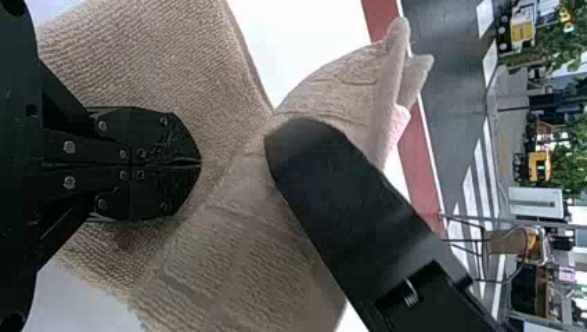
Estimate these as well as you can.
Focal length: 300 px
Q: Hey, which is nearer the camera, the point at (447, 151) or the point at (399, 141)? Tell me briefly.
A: the point at (399, 141)
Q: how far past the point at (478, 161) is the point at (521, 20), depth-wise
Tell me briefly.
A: That's about 102cm.
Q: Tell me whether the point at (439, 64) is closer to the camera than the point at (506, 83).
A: Yes.
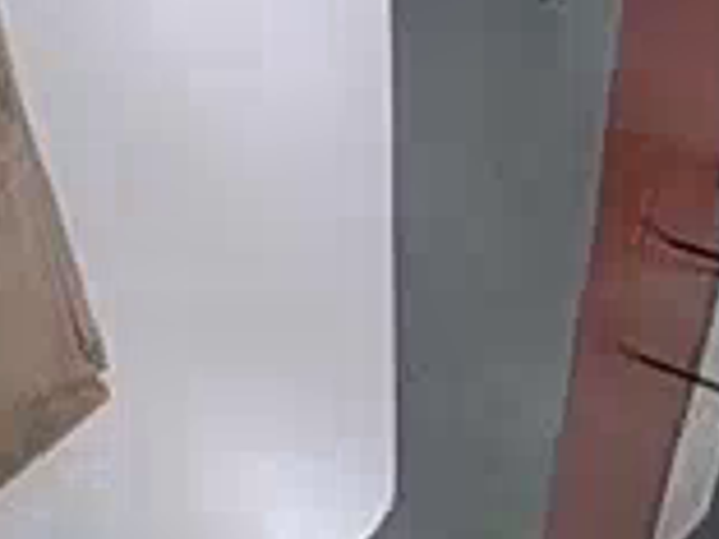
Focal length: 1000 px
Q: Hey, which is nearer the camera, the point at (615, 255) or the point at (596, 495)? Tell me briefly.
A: the point at (615, 255)
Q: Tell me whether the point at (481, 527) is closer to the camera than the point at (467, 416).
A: No.
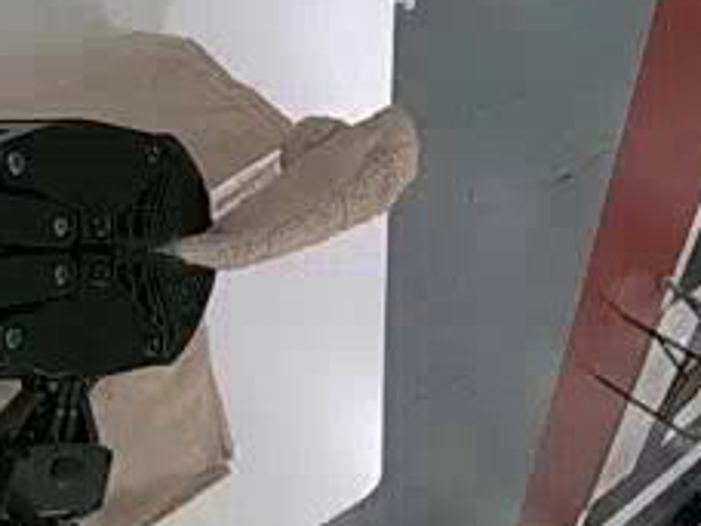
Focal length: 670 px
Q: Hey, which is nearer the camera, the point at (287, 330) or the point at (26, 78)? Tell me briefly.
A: the point at (26, 78)
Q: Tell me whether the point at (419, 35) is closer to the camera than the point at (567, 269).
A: Yes.
